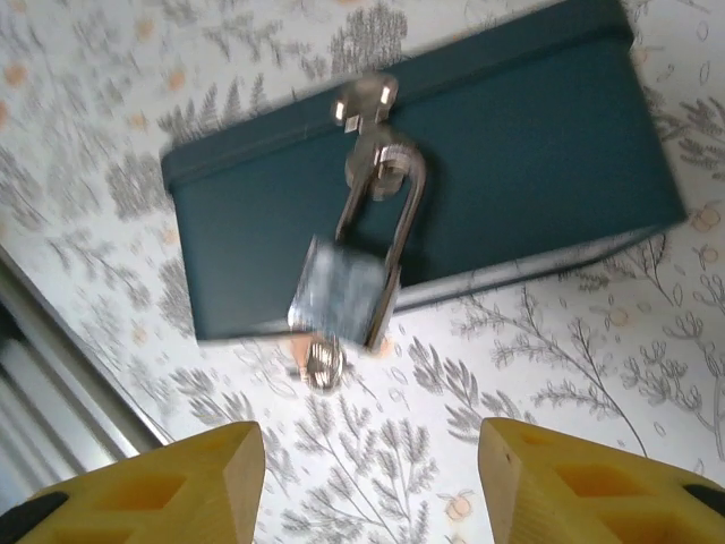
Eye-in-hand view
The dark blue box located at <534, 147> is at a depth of 132 mm.
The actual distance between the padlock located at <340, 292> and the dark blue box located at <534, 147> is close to 72 mm.
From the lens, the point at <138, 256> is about 319 mm away.
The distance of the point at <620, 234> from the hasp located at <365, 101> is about 89 mm.
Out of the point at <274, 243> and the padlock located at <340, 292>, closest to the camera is the padlock located at <340, 292>.
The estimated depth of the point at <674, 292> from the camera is 229 mm.
